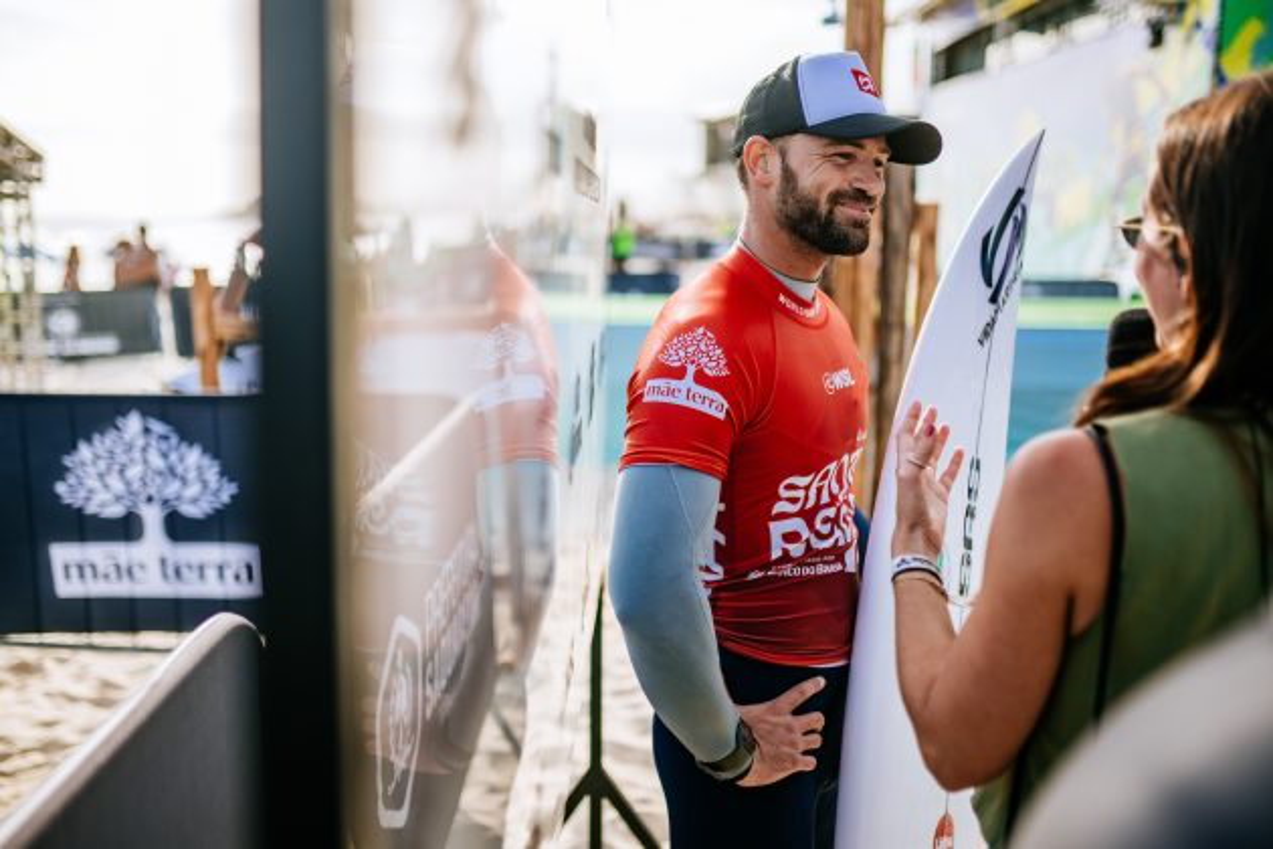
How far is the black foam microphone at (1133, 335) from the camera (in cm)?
177.5
